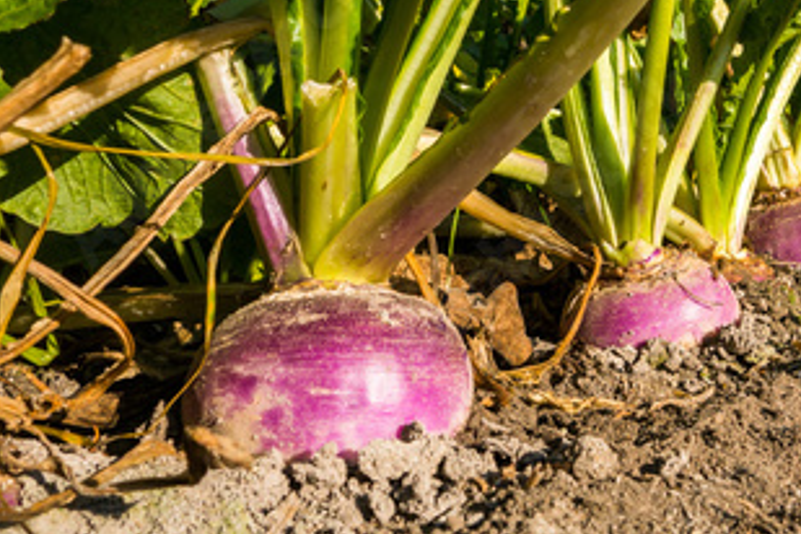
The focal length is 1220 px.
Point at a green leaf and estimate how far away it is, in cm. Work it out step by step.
Location: (112, 174)
Edges: (6, 208), (203, 128)
Apparent span = √((203 − 6)² + (208 − 128)²) = 213 px
Real span ≈ 8.2 cm
Depth = focal length × real span / apparent span = 1220 × 8.2 / 213 = 47.0 cm
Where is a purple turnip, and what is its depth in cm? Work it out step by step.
Location: (330, 374)
Edges: (193, 392), (465, 353)
Apparent span = √((465 − 193)² + (392 − 353)²) = 275 px
Real span ≈ 9.2 cm
Depth = focal length × real span / apparent span = 1220 × 9.2 / 275 = 40.8 cm
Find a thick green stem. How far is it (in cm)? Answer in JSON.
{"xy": [574, 99], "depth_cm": 53.3}
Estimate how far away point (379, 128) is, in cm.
45.0
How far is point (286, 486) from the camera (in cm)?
39.1
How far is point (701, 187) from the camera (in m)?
0.59
